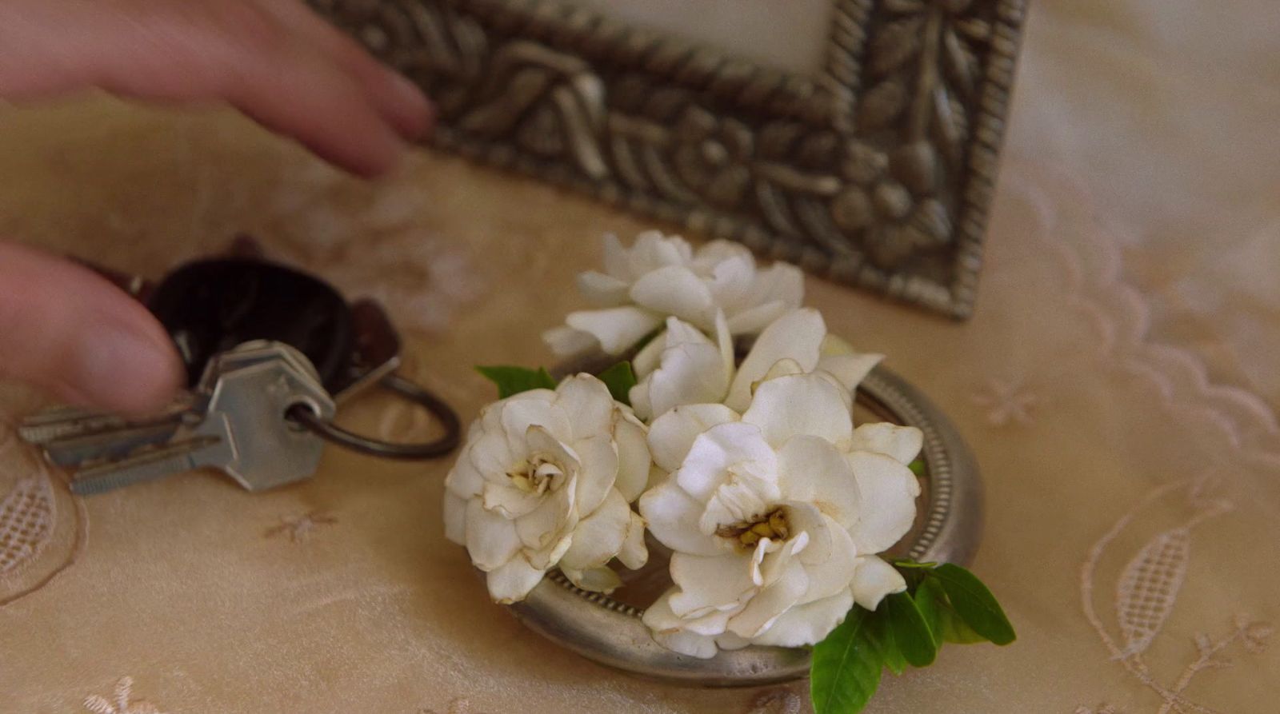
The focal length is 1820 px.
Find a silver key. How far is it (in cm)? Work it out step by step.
Position in the image: (210, 428)
Edge pixels: (51, 458), (330, 400)
Apparent size = sqrt((330 - 51)**2 + (458 - 400)**2) = 285 px
True size ~ 6.2 cm
Depth = focal length * true size / apparent size = 1820 * 6.2 / 285 = 39.6 cm
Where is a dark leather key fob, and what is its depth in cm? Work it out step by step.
Position in the image: (254, 313)
Edge pixels: (149, 297), (351, 328)
Apparent size = sqrt((351 - 149)**2 + (328 - 297)**2) = 204 px
True size ~ 4.8 cm
Depth = focal length * true size / apparent size = 1820 * 4.8 / 204 = 42.8 cm
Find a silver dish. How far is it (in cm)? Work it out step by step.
Position in the image: (759, 663)
Edge pixels: (582, 656), (974, 464)
Apparent size = sqrt((974 - 582)**2 + (656 - 464)**2) = 436 px
True size ~ 8.6 cm
Depth = focal length * true size / apparent size = 1820 * 8.6 / 436 = 35.9 cm
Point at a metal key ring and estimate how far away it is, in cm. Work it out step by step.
Position in the image: (390, 447)
Edge pixels: (290, 417), (461, 425)
Apparent size = sqrt((461 - 290)**2 + (425 - 417)**2) = 171 px
True size ~ 3.8 cm
Depth = focal length * true size / apparent size = 1820 * 3.8 / 171 = 40.4 cm
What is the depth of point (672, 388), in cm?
35.8
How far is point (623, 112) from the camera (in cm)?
47.7
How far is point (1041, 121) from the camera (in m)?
0.498
